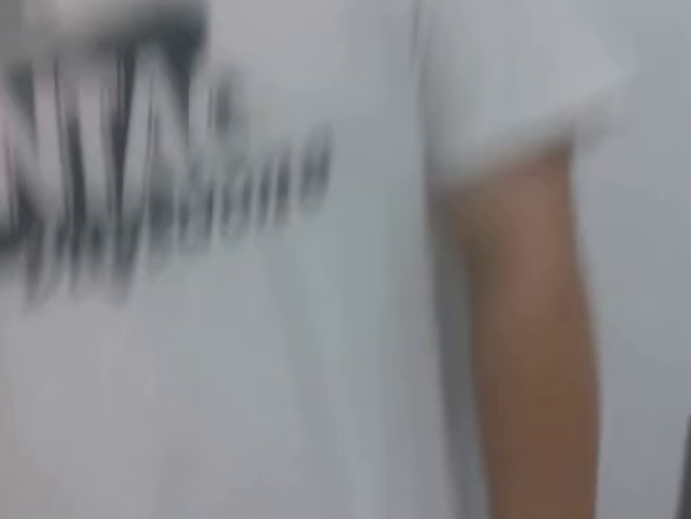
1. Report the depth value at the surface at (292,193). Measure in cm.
The depth is 53.3 centimetres.
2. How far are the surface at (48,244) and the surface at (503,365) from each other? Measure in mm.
About 237 millimetres.
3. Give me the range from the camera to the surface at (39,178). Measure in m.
I'd say 0.519 metres.
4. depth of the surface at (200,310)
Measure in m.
I'd say 0.539 metres.
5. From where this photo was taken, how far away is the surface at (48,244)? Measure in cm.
It's 52.7 centimetres away.
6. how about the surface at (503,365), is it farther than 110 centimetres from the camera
nope
